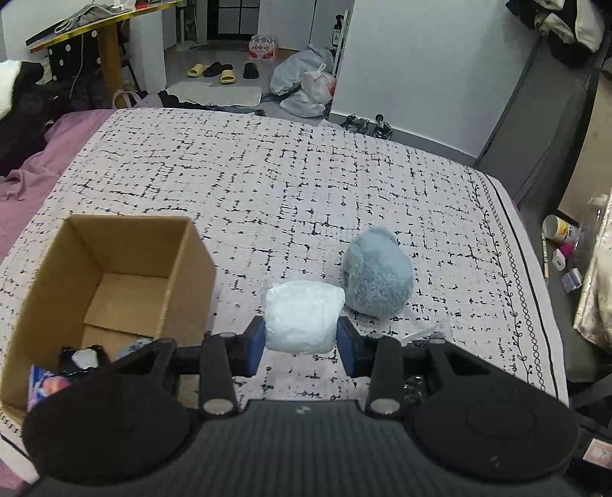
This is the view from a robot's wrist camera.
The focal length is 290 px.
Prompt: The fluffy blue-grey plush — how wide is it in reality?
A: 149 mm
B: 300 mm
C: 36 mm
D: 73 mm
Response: D: 73 mm

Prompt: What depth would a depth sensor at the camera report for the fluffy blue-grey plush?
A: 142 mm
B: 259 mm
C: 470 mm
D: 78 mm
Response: B: 259 mm

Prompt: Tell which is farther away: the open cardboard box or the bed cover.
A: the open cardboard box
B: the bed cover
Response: B: the bed cover

